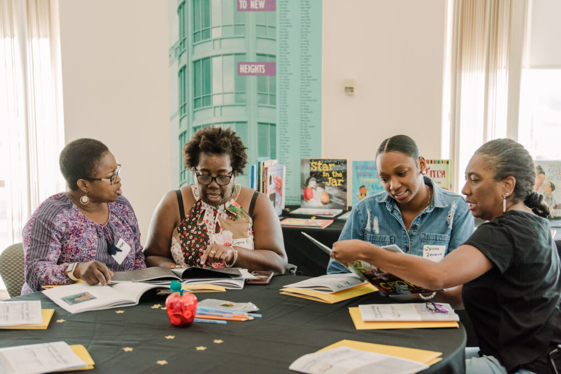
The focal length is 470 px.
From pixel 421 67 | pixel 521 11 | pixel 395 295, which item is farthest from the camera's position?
pixel 521 11

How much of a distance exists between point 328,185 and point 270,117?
0.76m

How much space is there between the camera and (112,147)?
13.8 ft

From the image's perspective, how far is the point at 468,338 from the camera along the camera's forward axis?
2.19 meters

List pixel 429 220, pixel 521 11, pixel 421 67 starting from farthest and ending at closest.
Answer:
pixel 521 11, pixel 421 67, pixel 429 220

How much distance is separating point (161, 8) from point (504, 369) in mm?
3771

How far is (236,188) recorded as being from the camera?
2562mm

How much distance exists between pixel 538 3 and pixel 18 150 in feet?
17.5

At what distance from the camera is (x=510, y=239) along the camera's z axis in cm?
151

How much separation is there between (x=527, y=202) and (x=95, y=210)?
1870 mm

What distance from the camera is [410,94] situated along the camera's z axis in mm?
3742

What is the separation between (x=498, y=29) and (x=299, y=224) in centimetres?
285

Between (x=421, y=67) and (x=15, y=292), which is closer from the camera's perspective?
(x=15, y=292)

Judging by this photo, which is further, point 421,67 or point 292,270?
point 421,67

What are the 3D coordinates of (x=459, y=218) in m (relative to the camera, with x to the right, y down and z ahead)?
(0.84, 0.15, 2.21)

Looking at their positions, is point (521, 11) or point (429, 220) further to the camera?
point (521, 11)

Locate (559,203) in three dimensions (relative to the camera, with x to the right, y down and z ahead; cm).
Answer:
(195, 11, 329)

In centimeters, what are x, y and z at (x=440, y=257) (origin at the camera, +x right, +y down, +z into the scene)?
(74, 33, 219)

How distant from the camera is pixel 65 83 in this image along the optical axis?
421cm

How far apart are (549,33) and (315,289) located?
13.3 feet

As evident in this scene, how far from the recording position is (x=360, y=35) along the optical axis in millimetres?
3787

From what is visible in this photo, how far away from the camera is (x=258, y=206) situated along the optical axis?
252cm

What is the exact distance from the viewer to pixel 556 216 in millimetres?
3287
